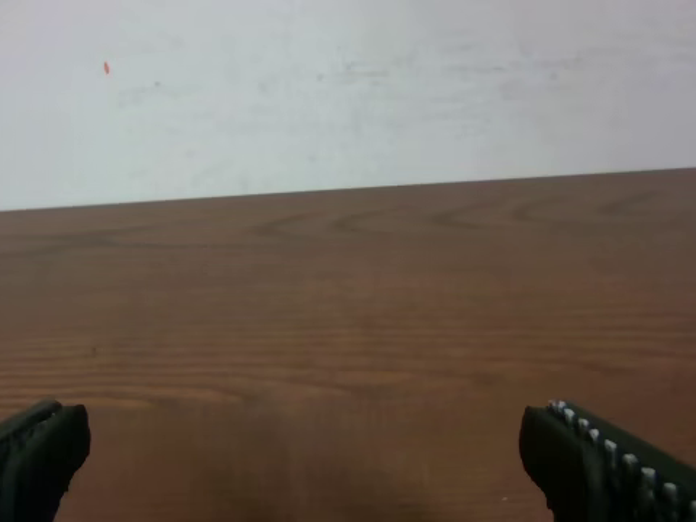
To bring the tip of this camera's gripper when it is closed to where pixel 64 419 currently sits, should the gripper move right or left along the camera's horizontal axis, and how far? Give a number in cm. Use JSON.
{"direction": "left", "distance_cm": 4.2}

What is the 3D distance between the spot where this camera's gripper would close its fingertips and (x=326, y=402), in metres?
0.230

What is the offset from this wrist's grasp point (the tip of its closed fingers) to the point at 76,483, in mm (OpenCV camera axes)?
(-42, 8, -11)

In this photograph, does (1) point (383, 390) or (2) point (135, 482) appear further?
(1) point (383, 390)

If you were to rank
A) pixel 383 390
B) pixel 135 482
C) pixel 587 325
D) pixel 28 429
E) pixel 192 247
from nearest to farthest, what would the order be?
pixel 28 429, pixel 135 482, pixel 383 390, pixel 587 325, pixel 192 247

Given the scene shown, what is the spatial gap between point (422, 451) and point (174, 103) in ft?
1.532

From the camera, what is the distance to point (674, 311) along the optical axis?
15.88 inches

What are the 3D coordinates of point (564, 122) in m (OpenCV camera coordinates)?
(0.269, -0.173, 0.612)

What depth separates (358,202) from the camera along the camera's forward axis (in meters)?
0.586

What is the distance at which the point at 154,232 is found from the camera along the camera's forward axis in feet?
1.719

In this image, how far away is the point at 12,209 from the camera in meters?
0.578

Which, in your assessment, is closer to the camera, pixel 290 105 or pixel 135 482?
pixel 135 482

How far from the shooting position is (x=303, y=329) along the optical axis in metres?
0.380

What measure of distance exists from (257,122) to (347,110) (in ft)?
0.360

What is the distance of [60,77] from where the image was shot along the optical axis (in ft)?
1.679

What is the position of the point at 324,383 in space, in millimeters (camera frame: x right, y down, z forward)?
(-17, 86, 331)

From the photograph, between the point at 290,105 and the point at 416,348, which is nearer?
the point at 416,348

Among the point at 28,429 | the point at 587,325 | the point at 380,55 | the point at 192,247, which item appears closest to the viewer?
the point at 28,429

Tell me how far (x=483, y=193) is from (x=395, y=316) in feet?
0.909

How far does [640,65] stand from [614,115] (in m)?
0.059

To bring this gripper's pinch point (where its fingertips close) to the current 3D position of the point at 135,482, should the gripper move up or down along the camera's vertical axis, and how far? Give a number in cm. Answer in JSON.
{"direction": "down", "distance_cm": 9.5}

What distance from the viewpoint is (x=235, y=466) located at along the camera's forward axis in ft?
0.900

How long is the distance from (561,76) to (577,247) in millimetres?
228

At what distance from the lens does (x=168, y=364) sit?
34.4cm

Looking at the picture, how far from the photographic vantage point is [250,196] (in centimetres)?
60.4

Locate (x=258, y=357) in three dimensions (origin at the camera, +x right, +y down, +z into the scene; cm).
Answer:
(-6.8, 7.3, 35.3)

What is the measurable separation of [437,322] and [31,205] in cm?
53.6
